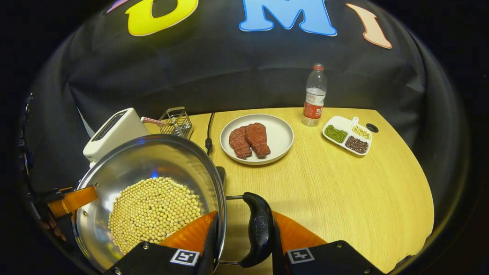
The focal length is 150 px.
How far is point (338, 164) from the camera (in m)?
0.332
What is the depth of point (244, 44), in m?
0.374
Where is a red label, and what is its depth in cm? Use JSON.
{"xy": [312, 110], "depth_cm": 41.0}
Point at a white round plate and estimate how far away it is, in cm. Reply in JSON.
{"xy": [279, 132], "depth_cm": 44.1}
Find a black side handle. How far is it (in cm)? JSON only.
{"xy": [260, 229], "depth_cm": 10.1}
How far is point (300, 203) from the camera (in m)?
0.285
